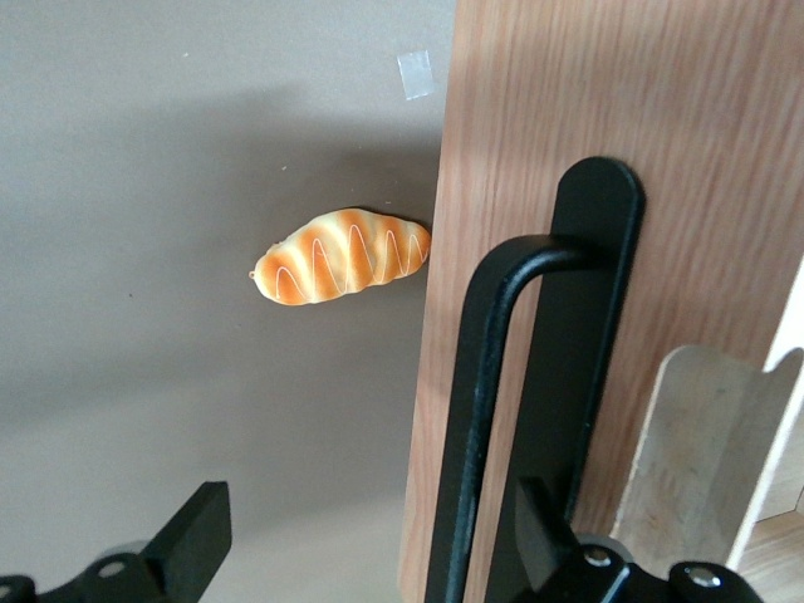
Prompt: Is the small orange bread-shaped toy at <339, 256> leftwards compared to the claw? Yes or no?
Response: Yes

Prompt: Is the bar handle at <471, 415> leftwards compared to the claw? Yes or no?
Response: No

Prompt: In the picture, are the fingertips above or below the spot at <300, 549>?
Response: Above

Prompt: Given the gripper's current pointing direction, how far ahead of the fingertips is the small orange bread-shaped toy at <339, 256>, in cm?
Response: 19.0

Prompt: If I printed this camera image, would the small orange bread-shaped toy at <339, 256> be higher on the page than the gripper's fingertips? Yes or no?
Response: Yes

